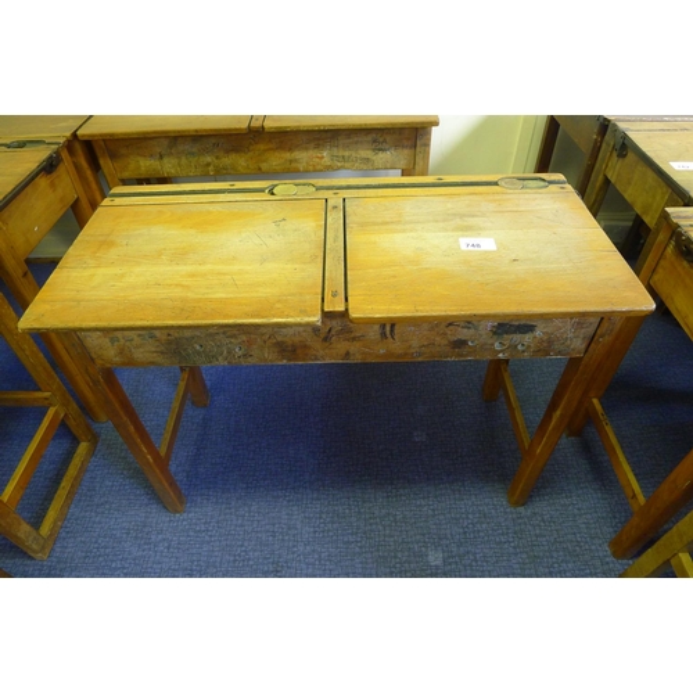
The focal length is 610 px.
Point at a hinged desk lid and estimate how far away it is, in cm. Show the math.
Position in the image: (484, 257)
Endpoints: (348, 251), (631, 270)
Span in the image = √((631 − 348)² + (270 − 251)²) = 284 px
Real span ≈ 52.8 cm
Distance = focal length × real span ÷ span in the image = 610 × 52.8 ÷ 284 = 113.4 cm
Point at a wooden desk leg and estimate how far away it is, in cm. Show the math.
Position in the image: (563, 409)
Endpoints: (510, 503), (613, 318)
Span in the image = √((613 − 510)² + (503 − 318)²) = 212 px
Real span ≈ 42.7 cm
Distance = focal length × real span ÷ span in the image = 610 × 42.7 ÷ 212 = 122.9 cm
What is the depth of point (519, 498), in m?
1.473
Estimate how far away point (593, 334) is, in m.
1.103
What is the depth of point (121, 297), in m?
1.088
